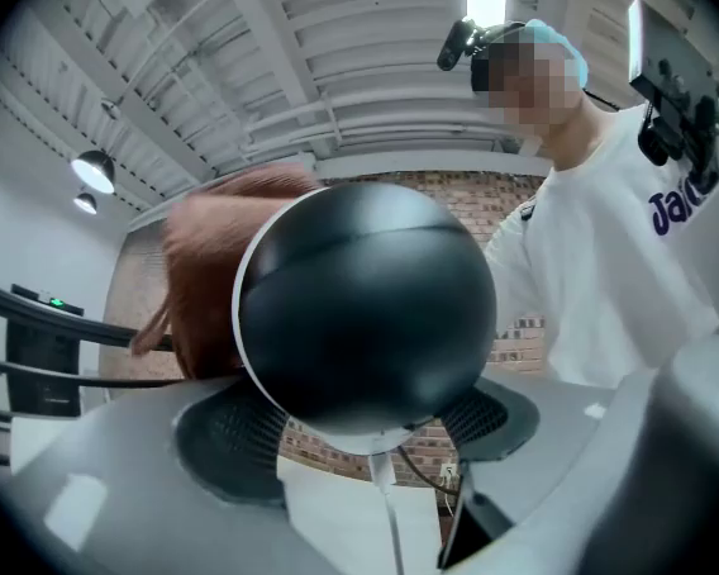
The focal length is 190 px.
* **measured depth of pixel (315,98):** 112.9 centimetres
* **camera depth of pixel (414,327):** 5.6 centimetres
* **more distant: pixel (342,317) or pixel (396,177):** pixel (396,177)
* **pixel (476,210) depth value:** 112.4 centimetres
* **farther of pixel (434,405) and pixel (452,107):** pixel (452,107)
